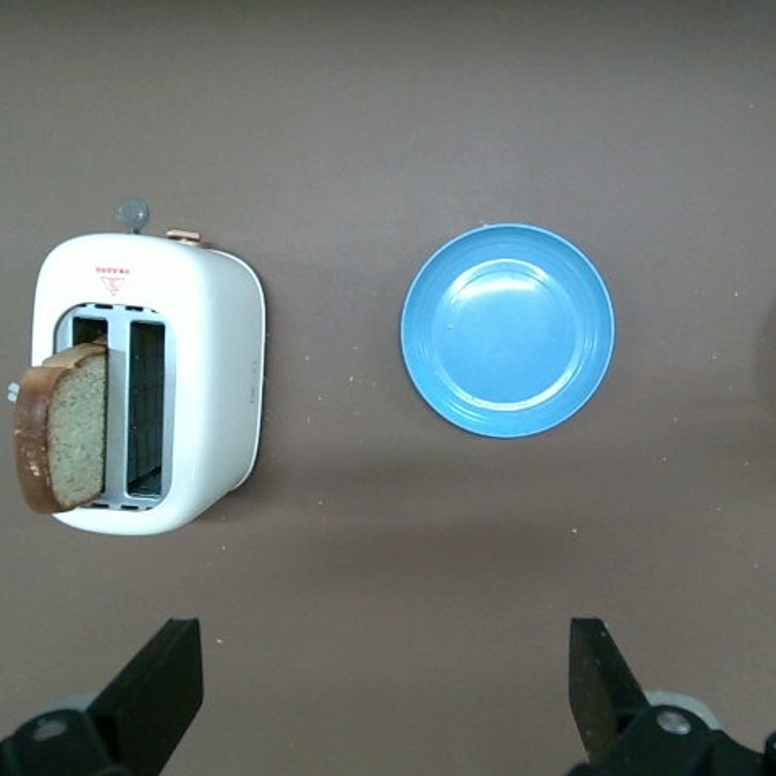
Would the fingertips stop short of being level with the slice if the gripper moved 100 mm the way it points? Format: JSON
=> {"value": true}
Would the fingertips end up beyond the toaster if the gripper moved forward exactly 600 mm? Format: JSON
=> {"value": true}
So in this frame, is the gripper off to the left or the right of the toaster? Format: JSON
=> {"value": "right"}
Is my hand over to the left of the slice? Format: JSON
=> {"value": false}
